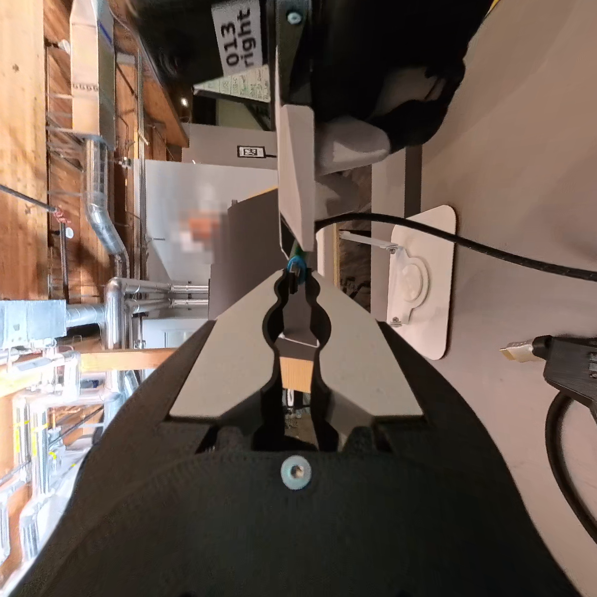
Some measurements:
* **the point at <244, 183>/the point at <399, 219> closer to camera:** the point at <399, 219>
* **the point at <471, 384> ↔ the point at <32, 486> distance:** 378.1 cm
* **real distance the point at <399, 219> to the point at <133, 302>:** 356.3 cm
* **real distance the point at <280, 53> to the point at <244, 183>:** 492.1 cm
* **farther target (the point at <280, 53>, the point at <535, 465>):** the point at <535, 465>
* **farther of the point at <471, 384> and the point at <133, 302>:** the point at <133, 302>
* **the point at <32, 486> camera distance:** 235.4 cm
